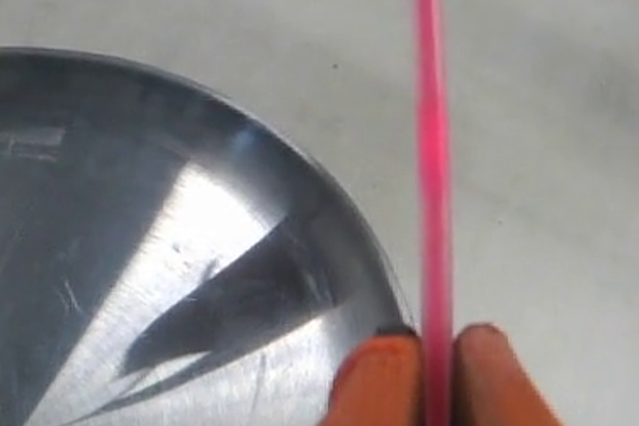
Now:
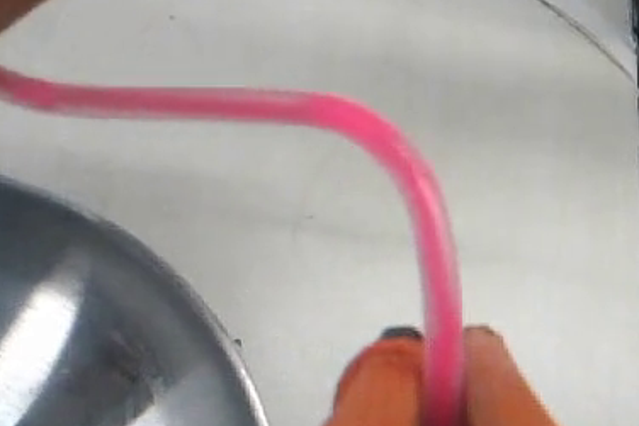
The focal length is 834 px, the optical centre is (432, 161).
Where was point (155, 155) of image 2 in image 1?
[376, 125]
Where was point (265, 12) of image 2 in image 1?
[501, 20]
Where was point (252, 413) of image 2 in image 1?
hidden
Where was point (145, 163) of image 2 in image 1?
[366, 130]
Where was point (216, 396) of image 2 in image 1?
hidden
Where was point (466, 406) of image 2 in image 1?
on the gripper
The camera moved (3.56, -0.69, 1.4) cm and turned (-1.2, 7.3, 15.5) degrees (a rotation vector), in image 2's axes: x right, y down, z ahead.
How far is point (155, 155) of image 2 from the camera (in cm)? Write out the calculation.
Same point in image 1: (376, 125)
Lens distortion: small
Without the rotation = (376, 125) rotated by (1.2, -7.3, -15.5) degrees = (259, 138)
Shift in x = 259 - 155 = 104 px
Pixels from centre = 259 - 432 = -173 px
Depth = (focal length * move right - pixels from centre * move ahead) / shift = (834 * 3.56 - (-173) * 1.4) / 104 = (2969.04 - (-242.2)) / 104 = 3211.24 / 104 = 30.9 cm
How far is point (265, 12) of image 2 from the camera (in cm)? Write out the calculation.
Same point in image 1: (501, 20)
Lens distortion: small
Without the rotation = (501, 20) rotated by (1.2, -7.3, -15.5) degrees = (353, 3)
Shift in x = 353 - 265 = 88 px
Pixels from centre = 353 - 432 = -79 px
Depth = (focal length * move right - pixels from centre * move ahead) / shift = (834 * 3.56 - (-79) * 1.4) / 88 = (2969.04 - (-110.6)) / 88 = 3079.64 / 88 = 35.0 cm
